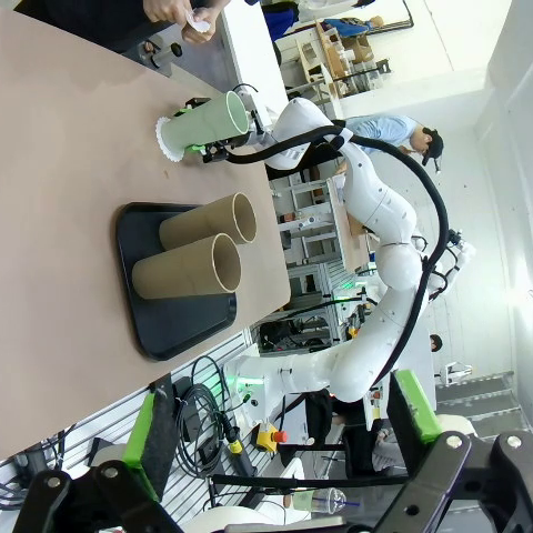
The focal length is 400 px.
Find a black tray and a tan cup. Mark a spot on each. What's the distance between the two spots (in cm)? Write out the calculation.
Black tray: at (170, 324), depth ≈ 68.1 cm
Tan cup: at (202, 267), depth ≈ 54.9 cm
Offset in the image plane ≈ 12.4 cm
Depth offset = 68.1 - 54.9 = 13.2 cm
Distance = √(offset in the image plane² + depth offset²) = √(12.4² + 13.2²) = 18.1 cm
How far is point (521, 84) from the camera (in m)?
2.658
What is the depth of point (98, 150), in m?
0.583
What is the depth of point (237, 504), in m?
1.020
